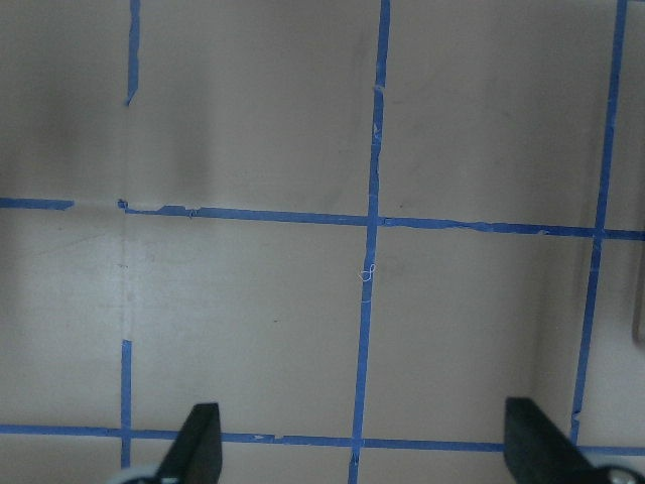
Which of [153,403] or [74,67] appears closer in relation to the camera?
[74,67]

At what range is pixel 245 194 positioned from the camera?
47.1 centimetres

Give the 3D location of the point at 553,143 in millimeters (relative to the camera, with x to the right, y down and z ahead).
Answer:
(231, -97, 476)

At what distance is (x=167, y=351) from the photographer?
48.6cm

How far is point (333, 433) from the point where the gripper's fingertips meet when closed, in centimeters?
37.3

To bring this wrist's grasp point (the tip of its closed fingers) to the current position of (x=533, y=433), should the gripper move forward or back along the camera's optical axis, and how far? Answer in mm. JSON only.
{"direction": "back", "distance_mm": 34}

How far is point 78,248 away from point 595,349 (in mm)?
553

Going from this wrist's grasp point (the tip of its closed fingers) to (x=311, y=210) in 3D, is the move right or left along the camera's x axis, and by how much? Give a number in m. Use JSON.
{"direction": "left", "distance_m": 0.028}

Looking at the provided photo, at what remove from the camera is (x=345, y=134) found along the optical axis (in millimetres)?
469

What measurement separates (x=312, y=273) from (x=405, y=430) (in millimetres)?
199

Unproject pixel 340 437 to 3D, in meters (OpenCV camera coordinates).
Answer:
(0.012, 0.214, 0.502)

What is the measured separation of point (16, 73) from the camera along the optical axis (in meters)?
0.452

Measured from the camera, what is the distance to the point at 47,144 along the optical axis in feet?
1.508

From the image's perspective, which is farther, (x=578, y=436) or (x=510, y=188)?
(x=578, y=436)

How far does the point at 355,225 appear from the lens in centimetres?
47.9

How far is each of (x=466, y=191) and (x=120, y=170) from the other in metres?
0.350

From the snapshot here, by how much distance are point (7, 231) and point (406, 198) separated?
40.5 cm

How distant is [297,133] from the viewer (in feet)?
1.532

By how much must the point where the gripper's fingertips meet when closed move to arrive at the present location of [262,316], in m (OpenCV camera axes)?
(-0.080, 0.020, 0.326)

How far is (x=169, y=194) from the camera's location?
1.538 ft

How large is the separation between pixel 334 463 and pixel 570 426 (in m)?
0.263

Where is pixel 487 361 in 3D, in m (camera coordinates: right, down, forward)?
(0.170, 0.131, 0.498)

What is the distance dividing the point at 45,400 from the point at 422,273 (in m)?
0.417

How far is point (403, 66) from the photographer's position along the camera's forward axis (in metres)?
0.463
